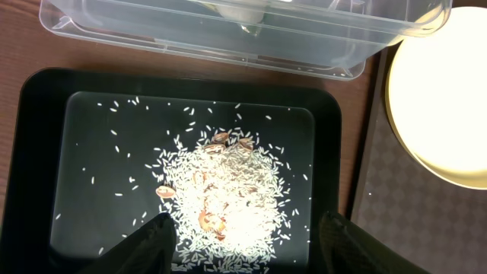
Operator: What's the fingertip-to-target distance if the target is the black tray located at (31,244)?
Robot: Distance is 230 mm.
